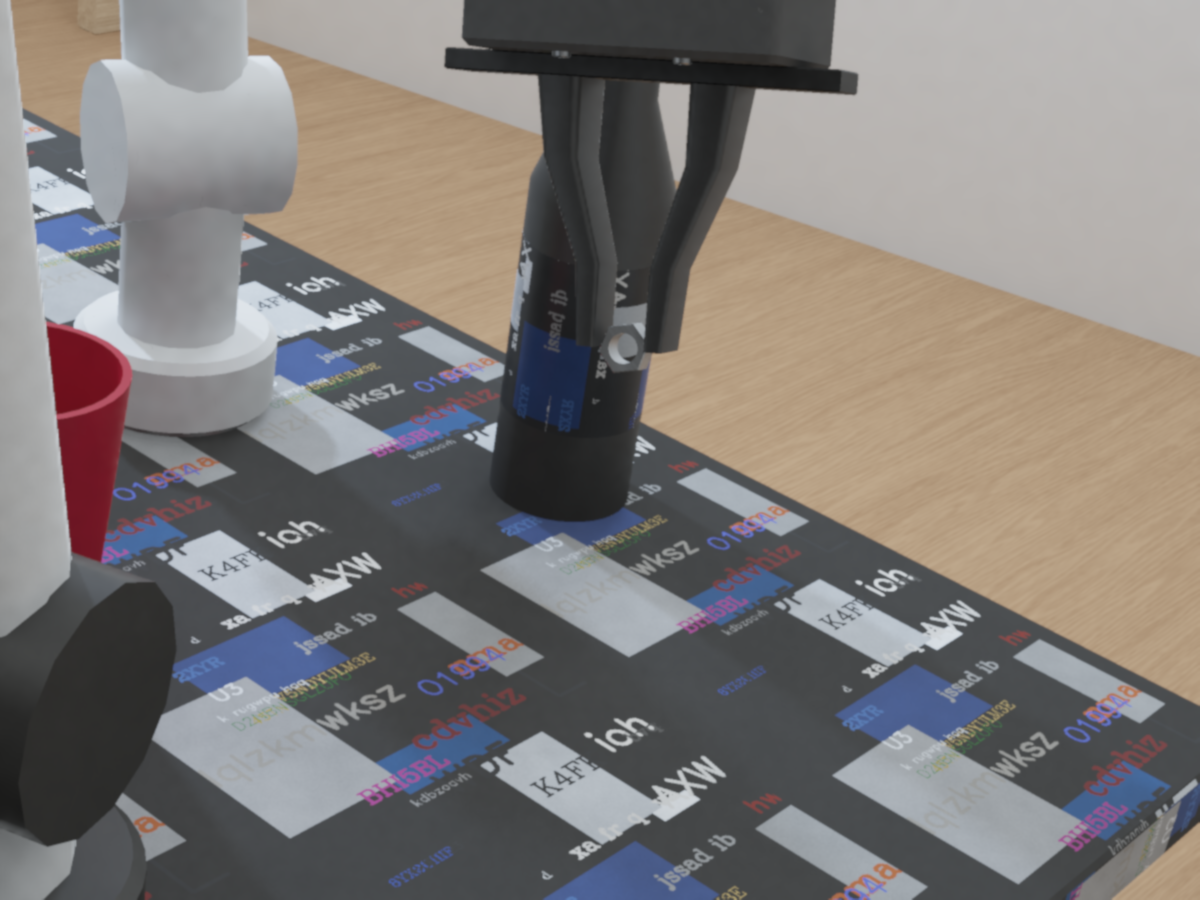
* **the nut at (612, 351) depth value:** 0.613 m
* **greater camera distance (the surface at (844, 191), the surface at (165, 480)):** the surface at (844, 191)
* **farther target (the surface at (57, 409), the surface at (194, 247)):** the surface at (194, 247)
